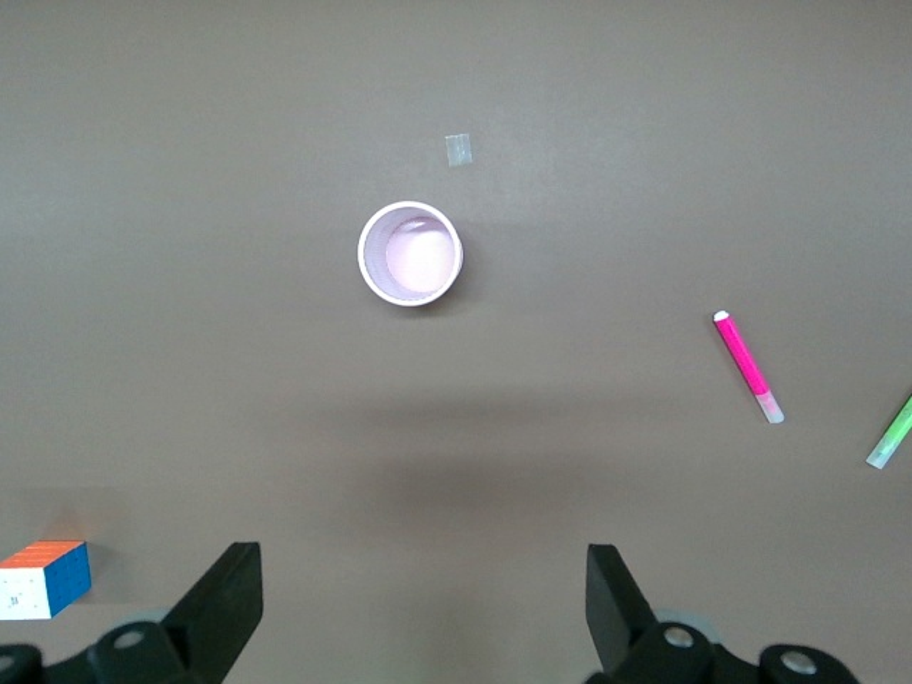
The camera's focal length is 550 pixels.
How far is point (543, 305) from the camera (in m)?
0.578
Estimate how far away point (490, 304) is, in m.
0.580
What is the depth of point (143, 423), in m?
0.622
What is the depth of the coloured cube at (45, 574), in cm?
60.7
